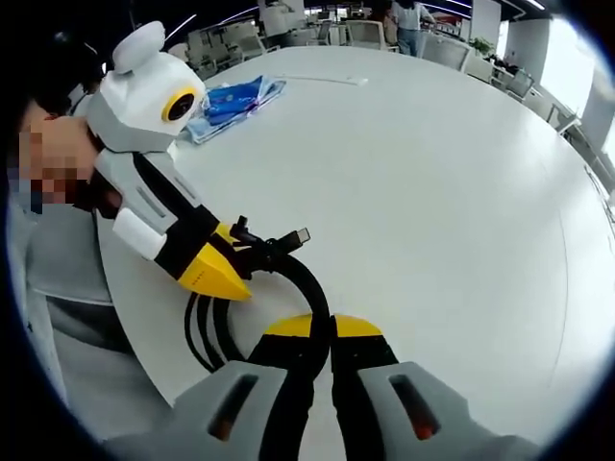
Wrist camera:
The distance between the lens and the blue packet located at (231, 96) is 0.314 m.
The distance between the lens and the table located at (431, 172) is 0.195 m.
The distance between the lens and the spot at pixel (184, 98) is 0.088 m.
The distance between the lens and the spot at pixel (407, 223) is 0.165 m.
